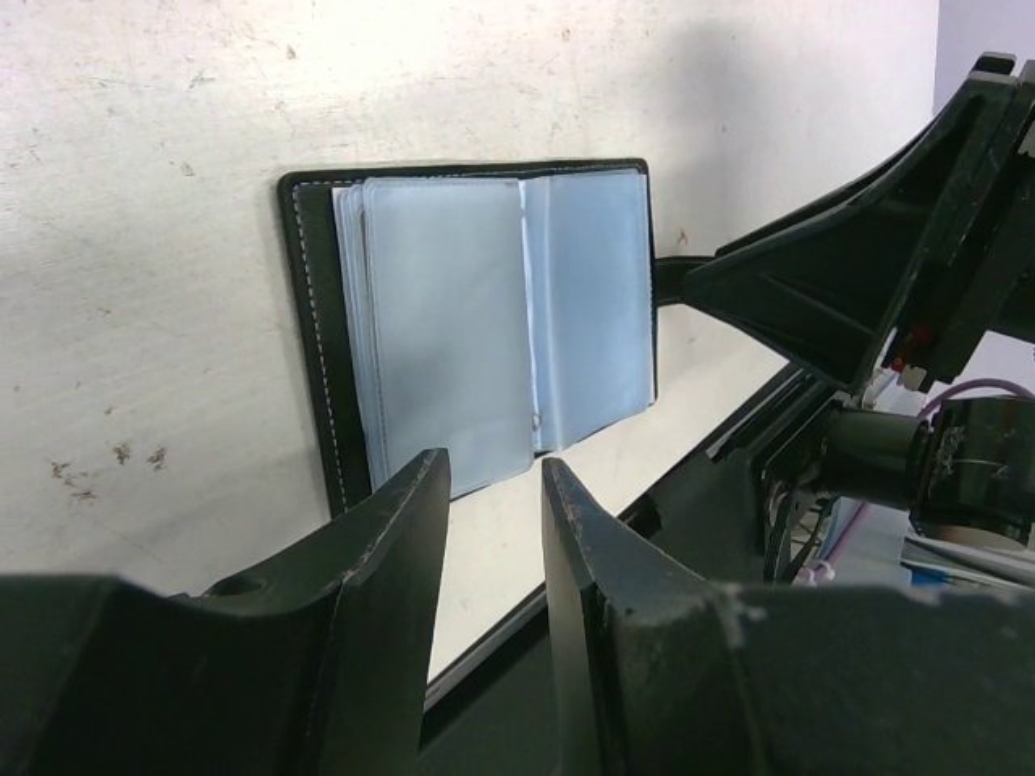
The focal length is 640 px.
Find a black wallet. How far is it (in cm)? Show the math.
Position in the image: (476, 298)
Opposite edges: (459, 165), (508, 476)
Size in the image = √((508 − 459)² + (476 − 165)²) = 315 px
Actual size ≈ 10.3 cm
Depth = focal length × actual size ÷ size in the image = 640 × 10.3 ÷ 315 = 20.9 cm
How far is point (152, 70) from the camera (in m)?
0.134
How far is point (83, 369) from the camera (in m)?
0.132
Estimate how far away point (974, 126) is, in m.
0.172
